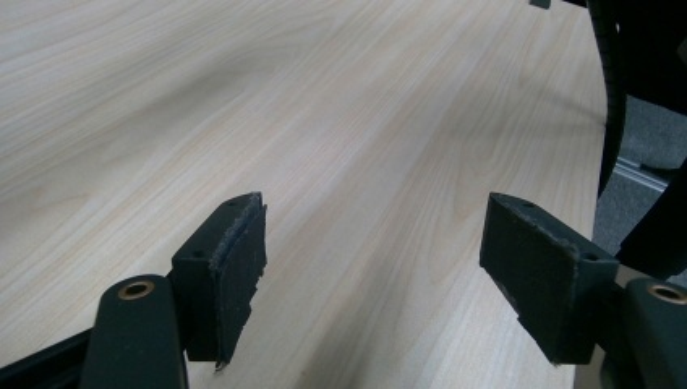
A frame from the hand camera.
When the spot at pixel (x=332, y=117) and the spot at pixel (x=514, y=290) are compared by distance to the camera, the closer is the spot at pixel (x=514, y=290).
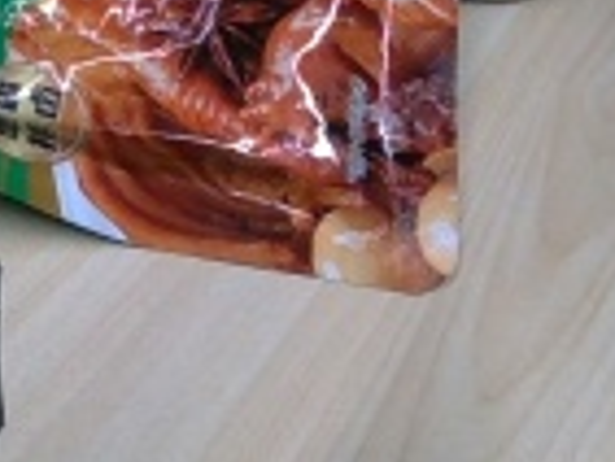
When the spot at pixel (x=50, y=207) and the spot at pixel (x=490, y=58) are compared by distance to the camera, the closer is the spot at pixel (x=50, y=207).
